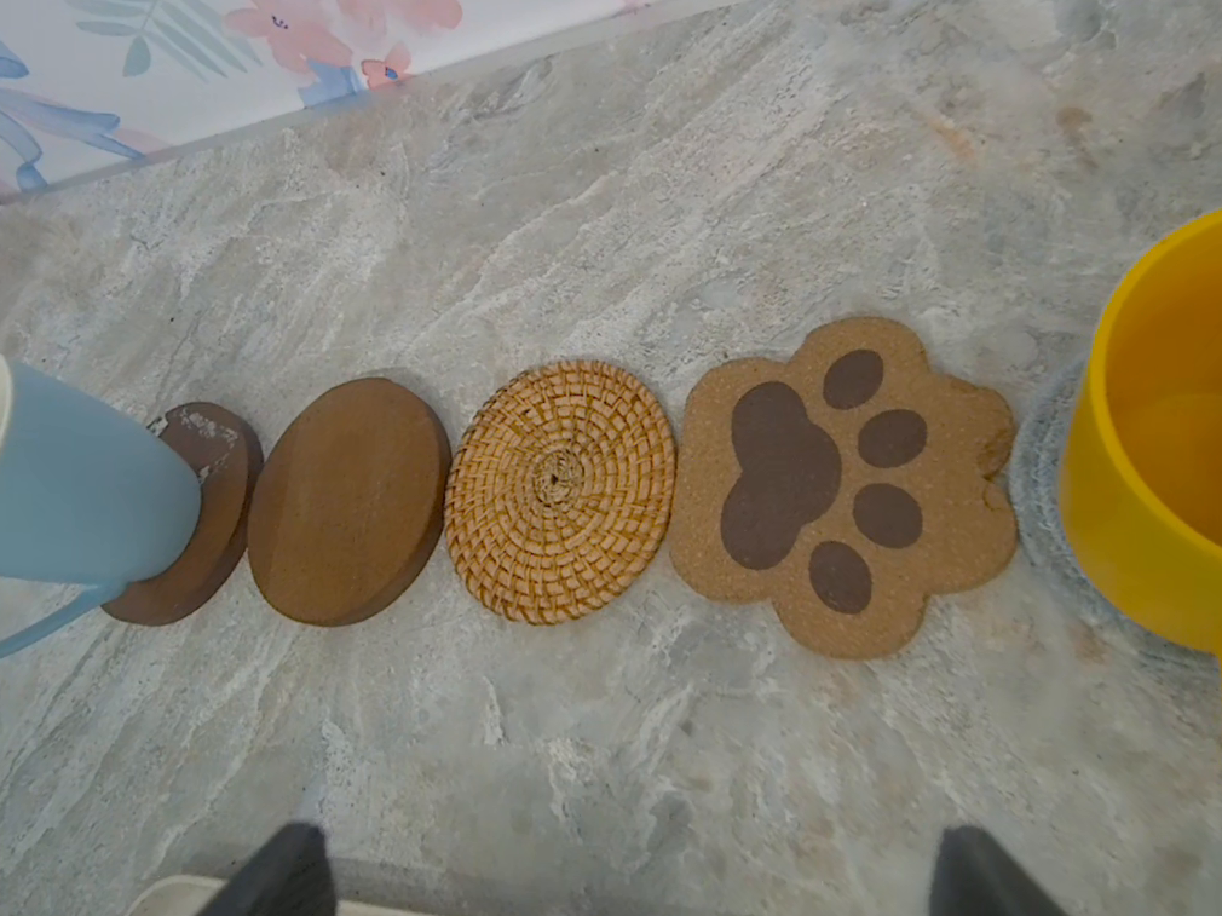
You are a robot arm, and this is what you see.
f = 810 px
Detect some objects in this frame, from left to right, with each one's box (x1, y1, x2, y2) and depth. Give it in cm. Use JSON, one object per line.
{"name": "round brown wooden coaster", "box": [103, 402, 263, 626], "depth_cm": 41.5}
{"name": "round brown wooden coaster", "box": [248, 378, 450, 627], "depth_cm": 37.0}
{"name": "round patterned coaster", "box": [445, 361, 676, 624], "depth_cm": 33.8}
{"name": "paw-shaped cork coaster", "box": [671, 317, 1018, 658], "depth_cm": 29.0}
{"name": "round patterned coaster", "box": [1007, 341, 1217, 672], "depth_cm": 26.8}

